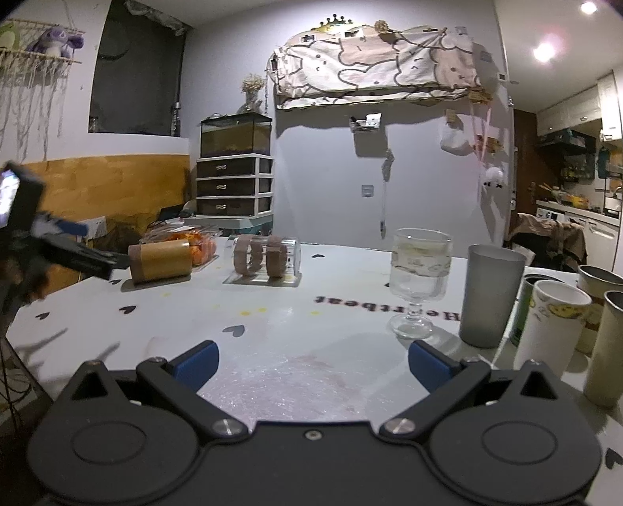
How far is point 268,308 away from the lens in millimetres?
408

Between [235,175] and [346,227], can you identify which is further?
[346,227]

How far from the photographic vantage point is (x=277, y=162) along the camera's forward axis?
1.40 m

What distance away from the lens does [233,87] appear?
1.37 metres

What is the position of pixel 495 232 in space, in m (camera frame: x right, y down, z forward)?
(0.822, -0.105, 1.133)

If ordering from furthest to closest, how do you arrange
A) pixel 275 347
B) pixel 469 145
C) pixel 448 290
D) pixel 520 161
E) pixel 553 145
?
pixel 520 161, pixel 553 145, pixel 469 145, pixel 448 290, pixel 275 347

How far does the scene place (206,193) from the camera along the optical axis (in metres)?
1.31

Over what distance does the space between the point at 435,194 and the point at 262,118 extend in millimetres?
851

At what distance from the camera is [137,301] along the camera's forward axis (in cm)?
41.0

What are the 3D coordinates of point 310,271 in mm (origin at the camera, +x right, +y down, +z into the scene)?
(-2, 37, 569)

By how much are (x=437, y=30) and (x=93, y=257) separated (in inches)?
59.17

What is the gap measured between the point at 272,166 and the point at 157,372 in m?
1.41

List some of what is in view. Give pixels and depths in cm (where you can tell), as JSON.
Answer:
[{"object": "stemmed glass", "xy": [418, 284]}, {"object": "grey tumbler", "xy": [490, 296], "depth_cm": 27.8}, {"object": "cup", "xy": [161, 260], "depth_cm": 48.6}]

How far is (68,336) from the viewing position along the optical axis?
28.3 cm

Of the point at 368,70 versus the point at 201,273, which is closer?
the point at 201,273

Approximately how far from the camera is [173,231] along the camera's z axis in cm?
59.8

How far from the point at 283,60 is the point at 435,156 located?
33.73 inches

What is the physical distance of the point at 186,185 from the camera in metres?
1.56
